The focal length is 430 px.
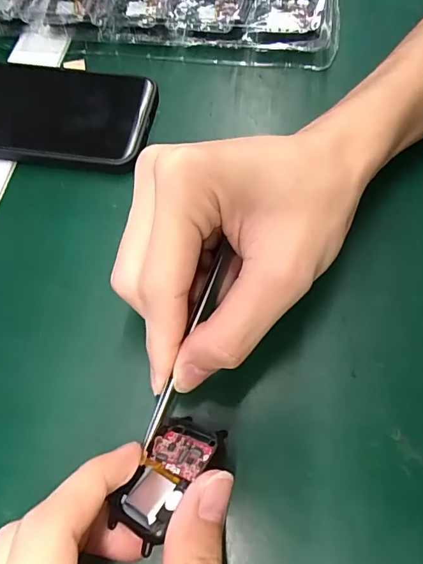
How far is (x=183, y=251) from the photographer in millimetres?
167

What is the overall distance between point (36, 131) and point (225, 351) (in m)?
0.19

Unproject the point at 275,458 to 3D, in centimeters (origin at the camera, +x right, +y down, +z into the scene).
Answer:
(2.9, 7.6, 19.8)

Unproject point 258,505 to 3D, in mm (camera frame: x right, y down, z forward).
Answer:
(20, 92, 190)

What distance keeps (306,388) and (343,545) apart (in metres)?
0.06

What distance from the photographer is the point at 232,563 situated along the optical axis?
181 mm

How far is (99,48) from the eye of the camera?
1.014 feet

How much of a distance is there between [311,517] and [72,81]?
0.941ft

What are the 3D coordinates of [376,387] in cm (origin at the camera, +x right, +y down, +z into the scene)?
(7.7, 4.8, 20.4)

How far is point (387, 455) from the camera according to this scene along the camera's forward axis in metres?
0.19

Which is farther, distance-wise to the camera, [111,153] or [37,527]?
[111,153]

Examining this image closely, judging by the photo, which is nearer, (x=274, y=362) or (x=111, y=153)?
(x=274, y=362)

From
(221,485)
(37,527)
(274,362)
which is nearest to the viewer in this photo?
(37,527)

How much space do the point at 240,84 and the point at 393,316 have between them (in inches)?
7.36

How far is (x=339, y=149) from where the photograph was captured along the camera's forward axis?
19.4 centimetres

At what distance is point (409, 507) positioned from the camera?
7.24 inches

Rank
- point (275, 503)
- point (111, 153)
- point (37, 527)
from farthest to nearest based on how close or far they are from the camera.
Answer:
1. point (111, 153)
2. point (275, 503)
3. point (37, 527)

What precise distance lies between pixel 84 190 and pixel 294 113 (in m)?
0.15

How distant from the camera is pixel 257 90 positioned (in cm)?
29.1

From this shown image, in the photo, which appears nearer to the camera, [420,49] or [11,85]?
[420,49]

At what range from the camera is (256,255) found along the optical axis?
6.72 inches

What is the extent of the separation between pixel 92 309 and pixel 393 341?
15.0 centimetres

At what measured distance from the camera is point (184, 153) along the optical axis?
0.526 feet
